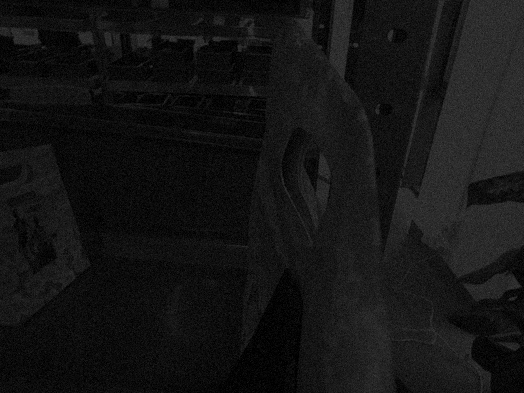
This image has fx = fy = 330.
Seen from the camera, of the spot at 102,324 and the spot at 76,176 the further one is the spot at 76,176.
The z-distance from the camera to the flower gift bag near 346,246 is 6.4 centimetres.
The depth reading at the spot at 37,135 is 39.6 centimetres.
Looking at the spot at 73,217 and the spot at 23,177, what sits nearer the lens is the spot at 23,177.
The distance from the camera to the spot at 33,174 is 34.0 centimetres.
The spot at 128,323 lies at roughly 34.5 centimetres from the camera.
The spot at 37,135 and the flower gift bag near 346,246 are 45.5 centimetres apart.
